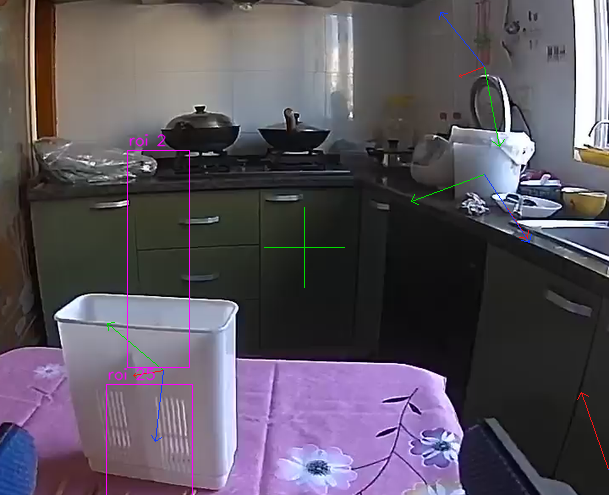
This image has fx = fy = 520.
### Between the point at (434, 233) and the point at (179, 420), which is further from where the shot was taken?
point at (434, 233)

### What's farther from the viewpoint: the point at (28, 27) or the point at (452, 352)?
point at (28, 27)

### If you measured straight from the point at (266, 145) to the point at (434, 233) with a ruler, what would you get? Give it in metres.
1.17

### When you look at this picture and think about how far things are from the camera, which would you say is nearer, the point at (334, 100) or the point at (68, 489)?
point at (68, 489)

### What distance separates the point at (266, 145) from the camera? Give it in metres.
2.41

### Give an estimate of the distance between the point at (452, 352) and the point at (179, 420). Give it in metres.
1.13

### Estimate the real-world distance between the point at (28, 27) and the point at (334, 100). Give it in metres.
1.46

